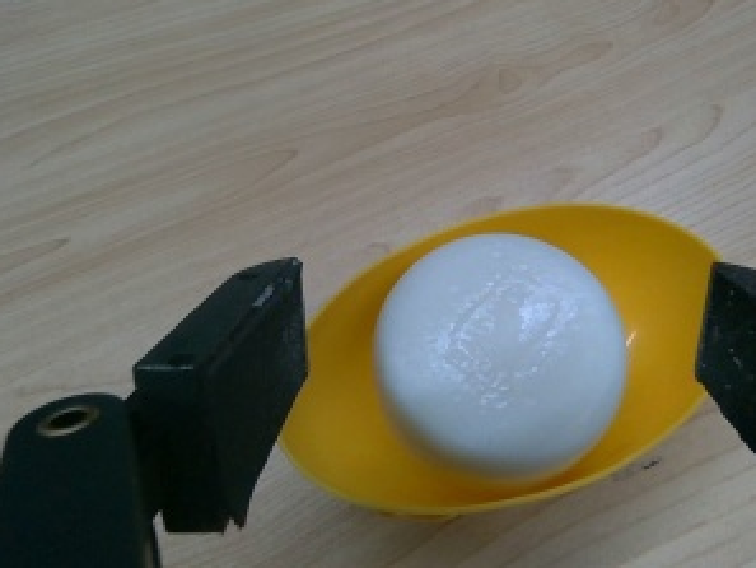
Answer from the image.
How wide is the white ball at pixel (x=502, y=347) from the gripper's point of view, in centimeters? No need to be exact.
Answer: 6cm
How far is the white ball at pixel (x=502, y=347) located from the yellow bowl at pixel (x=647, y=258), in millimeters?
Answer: 60mm
